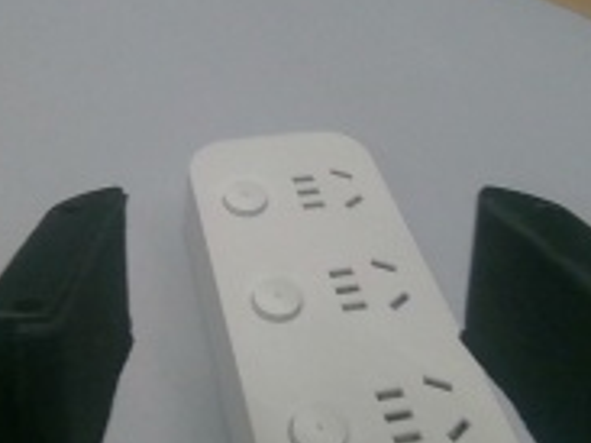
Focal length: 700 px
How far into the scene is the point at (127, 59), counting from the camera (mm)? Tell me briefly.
334 mm or so.
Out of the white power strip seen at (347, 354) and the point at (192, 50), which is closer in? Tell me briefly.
It looks like the white power strip seen at (347, 354) is nearer.
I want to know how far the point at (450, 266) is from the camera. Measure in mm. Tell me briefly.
Approximately 272 mm.
